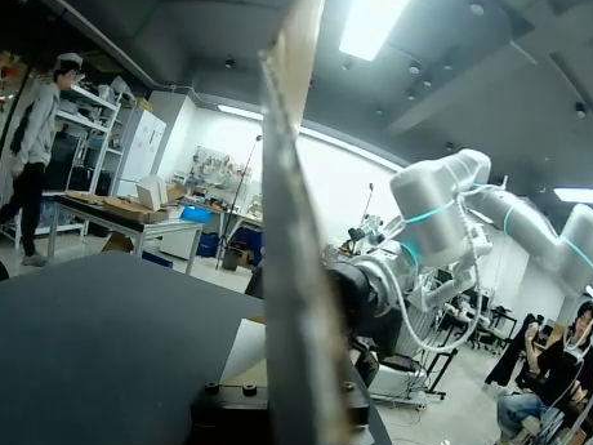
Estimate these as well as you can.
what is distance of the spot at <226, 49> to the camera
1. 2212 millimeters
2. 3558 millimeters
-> 2.
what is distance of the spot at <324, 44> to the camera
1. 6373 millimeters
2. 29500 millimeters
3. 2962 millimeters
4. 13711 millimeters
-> 3.
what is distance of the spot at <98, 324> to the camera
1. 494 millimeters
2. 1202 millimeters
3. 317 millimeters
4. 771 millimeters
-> 3.
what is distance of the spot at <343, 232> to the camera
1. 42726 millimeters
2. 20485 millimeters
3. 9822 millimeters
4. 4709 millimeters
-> 4.
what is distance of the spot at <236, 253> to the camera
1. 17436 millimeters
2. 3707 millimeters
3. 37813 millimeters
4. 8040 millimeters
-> 2.
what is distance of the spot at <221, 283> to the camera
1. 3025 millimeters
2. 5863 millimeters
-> 1.
